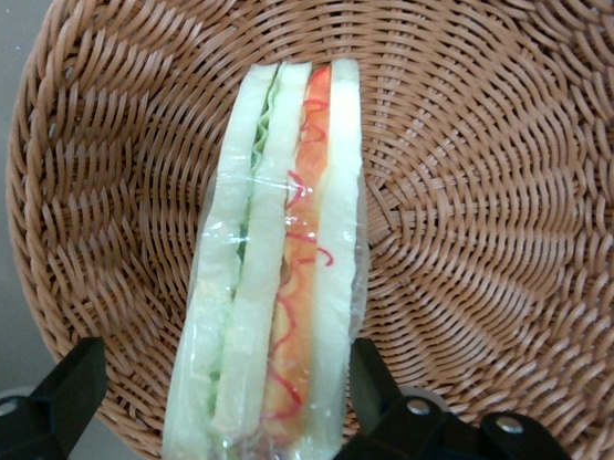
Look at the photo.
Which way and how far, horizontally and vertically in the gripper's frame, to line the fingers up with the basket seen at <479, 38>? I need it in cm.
right: 10.7 centimeters, then up: 12.2 centimeters
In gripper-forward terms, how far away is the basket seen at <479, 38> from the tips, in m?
roughly 0.044 meters
